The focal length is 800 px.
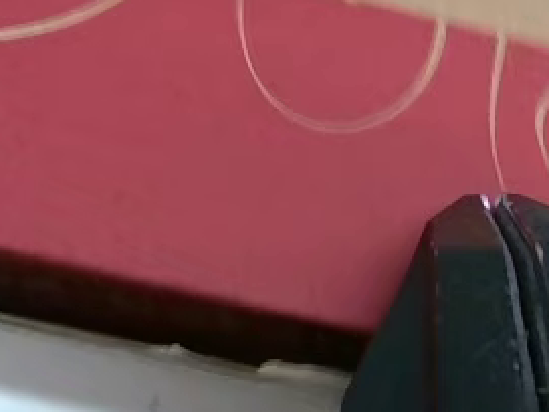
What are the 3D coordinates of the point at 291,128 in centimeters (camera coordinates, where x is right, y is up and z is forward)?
(0.2, 1.0, 10.2)

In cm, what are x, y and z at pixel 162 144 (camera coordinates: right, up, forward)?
(-1.3, 0.8, 10.1)

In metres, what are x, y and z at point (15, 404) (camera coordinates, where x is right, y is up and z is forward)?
(-0.033, -0.026, 0.115)

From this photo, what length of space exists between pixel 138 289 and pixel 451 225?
3.9cm

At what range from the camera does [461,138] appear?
10.2 cm

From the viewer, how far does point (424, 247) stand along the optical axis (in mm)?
79

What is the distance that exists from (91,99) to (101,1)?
0.015 metres

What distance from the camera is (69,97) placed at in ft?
0.340

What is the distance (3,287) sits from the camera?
11.1cm

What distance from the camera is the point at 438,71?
0.347ft

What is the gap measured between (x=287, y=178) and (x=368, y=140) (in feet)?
0.038

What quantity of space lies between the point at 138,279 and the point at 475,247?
0.041 m

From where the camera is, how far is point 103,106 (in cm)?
10.3

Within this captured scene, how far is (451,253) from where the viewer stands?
0.073 meters

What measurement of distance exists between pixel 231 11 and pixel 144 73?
0.015 meters

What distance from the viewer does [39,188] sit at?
9.9cm

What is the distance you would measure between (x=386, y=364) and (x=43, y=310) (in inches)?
2.38

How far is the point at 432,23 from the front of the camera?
0.109m
